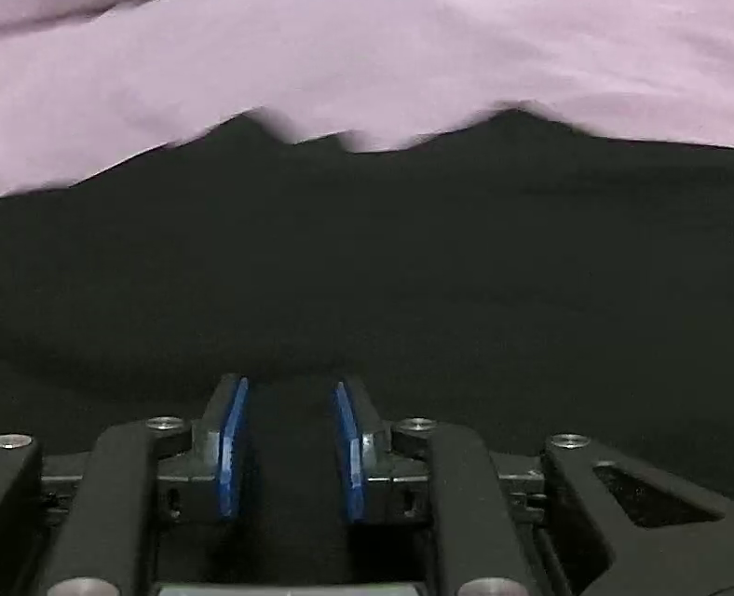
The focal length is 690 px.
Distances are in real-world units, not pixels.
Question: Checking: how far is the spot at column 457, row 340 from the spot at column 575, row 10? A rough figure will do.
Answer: About 0.31 m.

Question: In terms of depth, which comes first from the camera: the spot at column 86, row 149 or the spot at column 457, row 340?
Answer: The spot at column 457, row 340, it seems.

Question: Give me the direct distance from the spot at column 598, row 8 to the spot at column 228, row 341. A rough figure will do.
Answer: They're about 0.35 m apart.

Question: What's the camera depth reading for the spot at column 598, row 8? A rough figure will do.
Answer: It's roughly 0.42 m from the lens.

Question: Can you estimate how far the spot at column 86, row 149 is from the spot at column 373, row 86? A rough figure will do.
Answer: Around 0.16 m.

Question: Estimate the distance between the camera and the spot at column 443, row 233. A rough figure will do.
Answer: Its depth is about 0.25 m.

